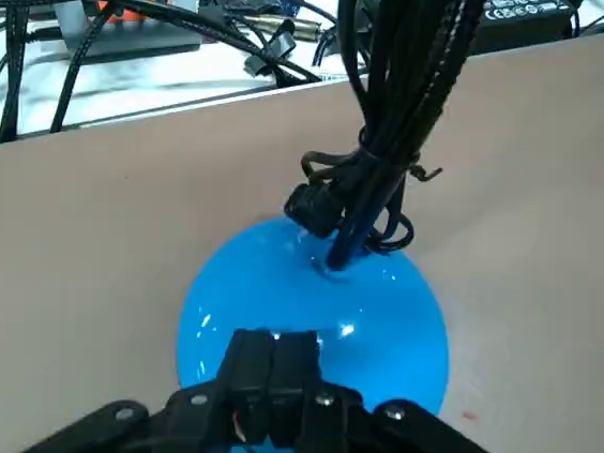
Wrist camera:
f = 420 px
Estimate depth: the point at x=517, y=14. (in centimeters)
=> Looks like 34 centimeters.
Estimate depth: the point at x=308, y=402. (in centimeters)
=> It's roughly 10 centimeters from the lens.
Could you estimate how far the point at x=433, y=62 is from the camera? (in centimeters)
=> Around 11 centimeters.
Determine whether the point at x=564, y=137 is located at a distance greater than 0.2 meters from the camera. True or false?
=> true
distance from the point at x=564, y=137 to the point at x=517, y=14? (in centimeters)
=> It comes to 11 centimeters.
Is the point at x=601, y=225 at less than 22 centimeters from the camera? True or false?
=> false
